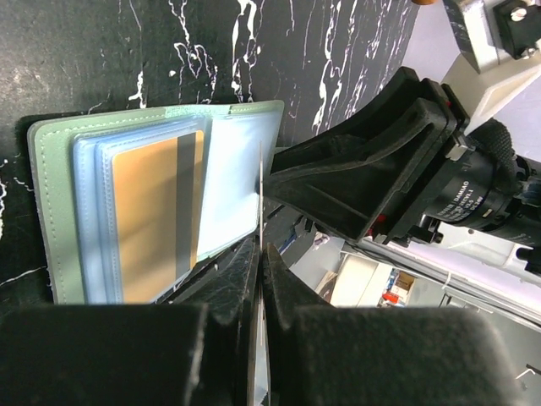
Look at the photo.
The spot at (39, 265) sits 12.6 cm from the camera.
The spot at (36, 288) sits 12.9 cm from the camera.
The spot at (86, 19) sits 10.7 cm from the camera.
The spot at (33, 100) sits 10.3 cm from the camera.
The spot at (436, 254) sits 77.2 cm from the camera.
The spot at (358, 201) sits 22.2 cm from the camera.
